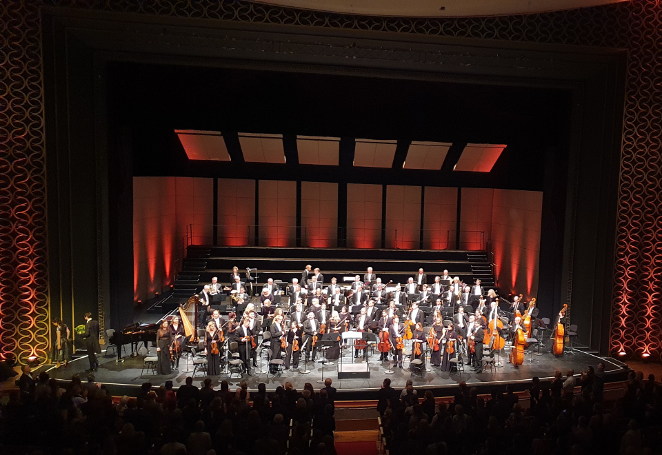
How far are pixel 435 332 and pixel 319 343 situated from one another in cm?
235

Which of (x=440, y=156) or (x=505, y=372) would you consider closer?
(x=505, y=372)

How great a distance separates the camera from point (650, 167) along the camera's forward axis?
40.6ft

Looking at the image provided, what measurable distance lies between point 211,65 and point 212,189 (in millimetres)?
7873

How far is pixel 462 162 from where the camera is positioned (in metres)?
18.2

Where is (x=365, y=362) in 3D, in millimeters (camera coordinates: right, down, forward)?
(682, 2709, 11000)

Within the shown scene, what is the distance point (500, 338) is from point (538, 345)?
201cm

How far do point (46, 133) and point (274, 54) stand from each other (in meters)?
4.92

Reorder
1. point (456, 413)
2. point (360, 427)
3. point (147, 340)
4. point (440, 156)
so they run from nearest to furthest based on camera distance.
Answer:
point (456, 413) < point (360, 427) < point (147, 340) < point (440, 156)

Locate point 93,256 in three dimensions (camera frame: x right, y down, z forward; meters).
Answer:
(-5.11, 0.62, 11.84)

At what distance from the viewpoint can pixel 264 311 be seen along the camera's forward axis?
1284cm

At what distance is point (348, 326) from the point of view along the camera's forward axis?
38.3ft

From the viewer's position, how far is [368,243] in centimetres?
1992

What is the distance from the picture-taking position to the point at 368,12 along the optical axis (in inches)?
455

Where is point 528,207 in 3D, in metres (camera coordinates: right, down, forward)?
(6.17, -0.64, 17.19)

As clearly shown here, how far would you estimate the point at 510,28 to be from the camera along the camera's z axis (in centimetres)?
1203

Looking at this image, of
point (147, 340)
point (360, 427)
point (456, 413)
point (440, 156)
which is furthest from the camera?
point (440, 156)

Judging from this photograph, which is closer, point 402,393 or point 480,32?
point 402,393

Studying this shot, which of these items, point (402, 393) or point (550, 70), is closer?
point (402, 393)

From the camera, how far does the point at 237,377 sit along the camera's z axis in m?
10.7

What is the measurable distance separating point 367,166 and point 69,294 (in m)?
10.1

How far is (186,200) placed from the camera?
19125 mm

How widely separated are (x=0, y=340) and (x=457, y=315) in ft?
30.4
